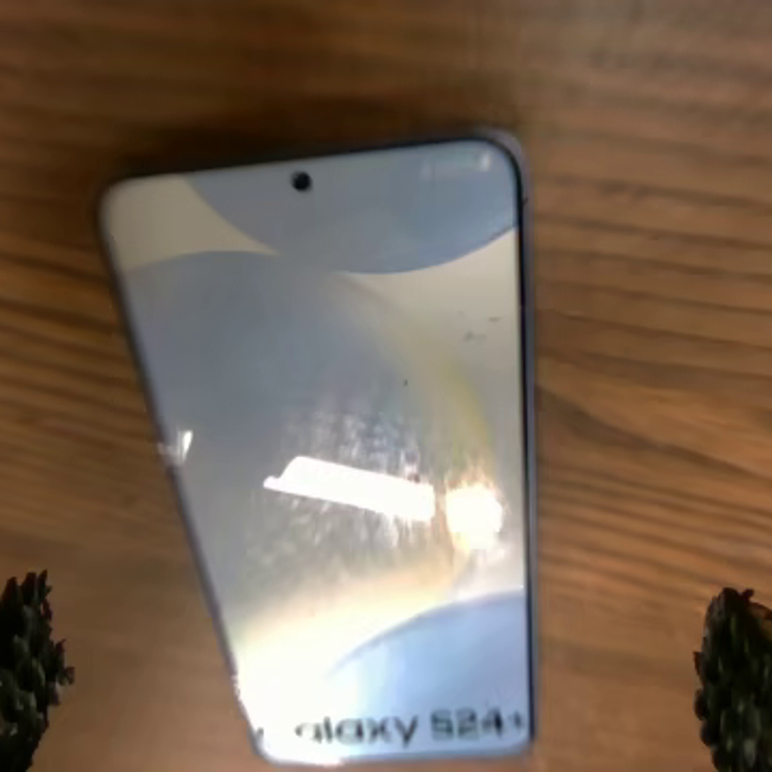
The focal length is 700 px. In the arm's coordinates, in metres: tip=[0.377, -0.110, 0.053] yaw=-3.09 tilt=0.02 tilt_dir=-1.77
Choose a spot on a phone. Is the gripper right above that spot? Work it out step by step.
Phone: pixel (320, 275)
Going straight down, the gripper lands at: (380, 460)
Error right in the picture ~ -0.010 m
Error up in the picture ~ 0.038 m
Picture right, in the arm's axes = (cos(yaw), sin(yaw)) = (cos(-3.09), sin(-3.09)) = (-0.999, -0.052)
Picture up, in the arm's axes = (-sin(yaw), cos(yaw)) = (0.052, -0.999)
Move = error right * picture right + error up * picture up = -0.010 * (-0.999, -0.052) + 0.038 * (0.052, -0.999) = (0.012, -0.037) m
New position = tip + move = (0.377, -0.110) + (0.012, -0.037) = (0.389, -0.147) m
Length of the move = sqrt(0.012**2 + (-0.037)**2) = 0.039 m
Lined up (within 0.02 m)? 0.039 >= 0.02, so no
